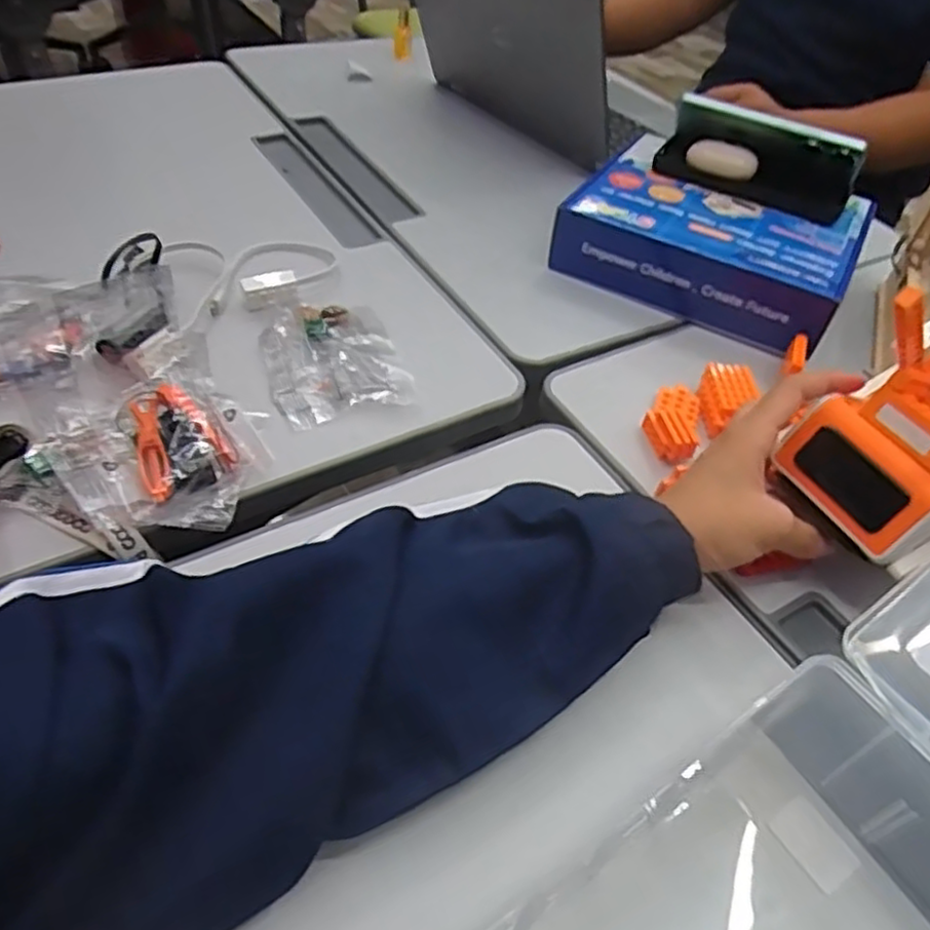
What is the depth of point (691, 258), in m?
0.587
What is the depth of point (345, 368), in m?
0.496
